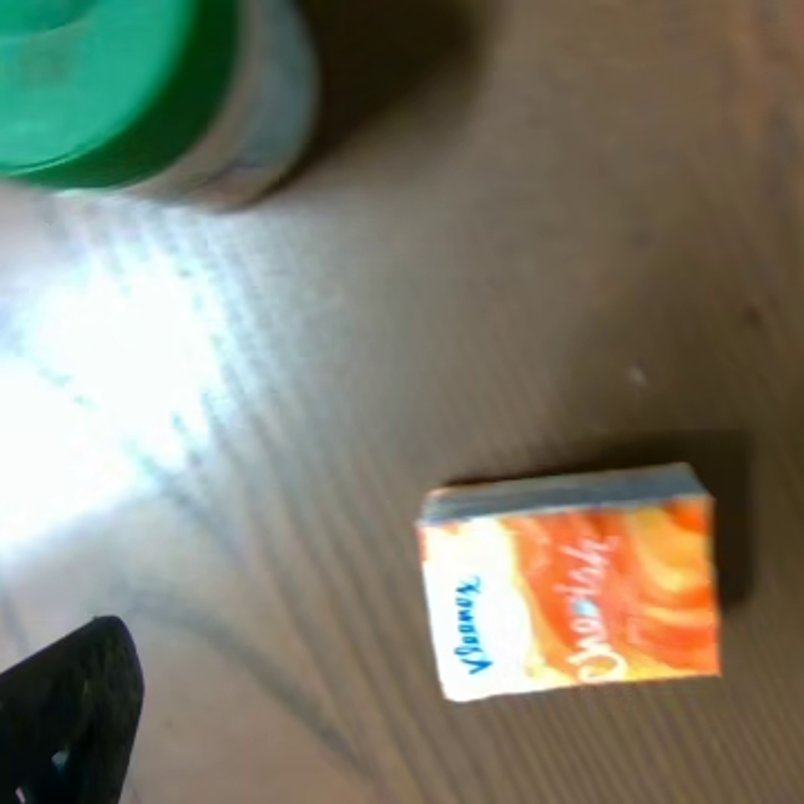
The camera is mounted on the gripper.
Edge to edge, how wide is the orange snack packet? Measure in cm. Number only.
7.0
